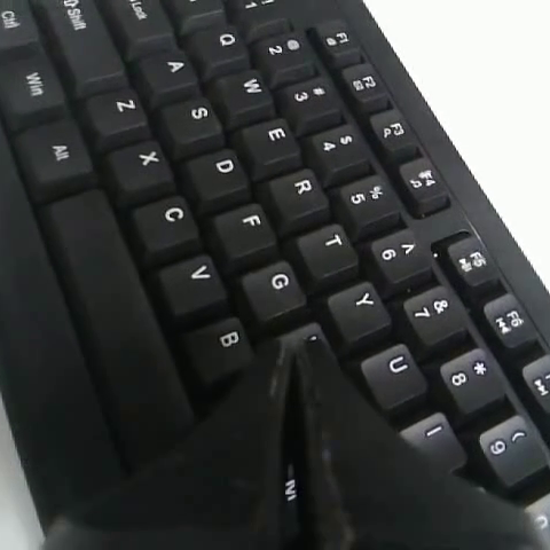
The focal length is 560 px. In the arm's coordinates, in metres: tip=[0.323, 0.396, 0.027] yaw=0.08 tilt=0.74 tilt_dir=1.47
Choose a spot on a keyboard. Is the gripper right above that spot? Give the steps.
Keyboard: at (191, 182)
Going straight down, the gripper lands at: (276, 418)
Gap right in the image ~ -0.025 m
Gap up in the image ~ 0.062 m
Image right, in the arm's axes = (cos(yaw), sin(yaw)) = (cos(0.08), sin(0.08)) = (0.997, 0.080)
Image up, in the arm's axes = (-sin(yaw), cos(yaw)) = (-0.080, 0.997)
Move = gap right * image right + gap up * image up = -0.025 * (0.997, 0.080) + 0.062 * (-0.080, 0.997) = (-0.030, 0.060) m
Goal = tip + move = (0.323, 0.396) + (-0.030, 0.060) = (0.293, 0.456) m
Length of the move = sqrt((-0.030)**2 + 0.060**2) = 0.067 m
Lined up (within 0.02 m)? 0.067 >= 0.02, so no
